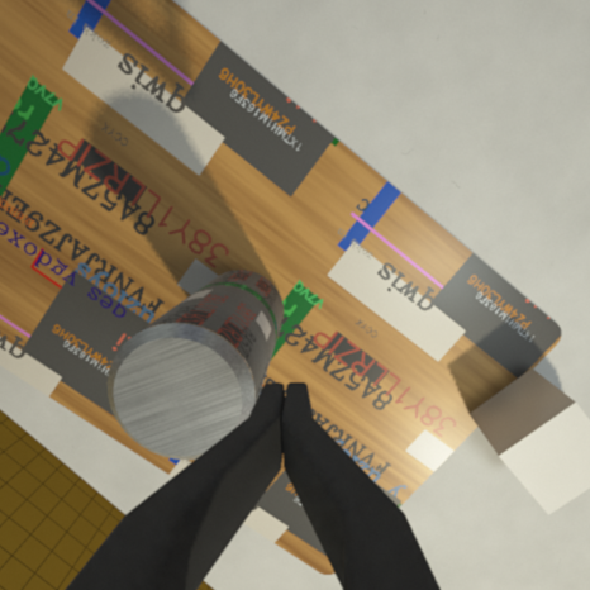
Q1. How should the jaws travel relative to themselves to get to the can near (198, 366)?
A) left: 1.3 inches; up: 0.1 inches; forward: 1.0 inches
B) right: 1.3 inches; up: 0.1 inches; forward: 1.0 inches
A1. A

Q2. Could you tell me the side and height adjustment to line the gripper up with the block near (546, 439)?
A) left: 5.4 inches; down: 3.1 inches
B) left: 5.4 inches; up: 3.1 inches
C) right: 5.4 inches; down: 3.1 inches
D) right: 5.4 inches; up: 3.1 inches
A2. C

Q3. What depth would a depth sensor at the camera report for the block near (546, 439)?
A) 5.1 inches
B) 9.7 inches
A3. B

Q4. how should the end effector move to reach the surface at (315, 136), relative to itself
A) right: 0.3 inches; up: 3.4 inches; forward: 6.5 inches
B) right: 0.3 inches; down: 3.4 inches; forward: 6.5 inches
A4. A

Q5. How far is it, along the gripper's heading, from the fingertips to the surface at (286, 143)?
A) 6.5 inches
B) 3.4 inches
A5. A

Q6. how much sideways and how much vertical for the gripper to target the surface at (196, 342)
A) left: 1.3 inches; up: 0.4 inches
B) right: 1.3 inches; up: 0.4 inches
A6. A

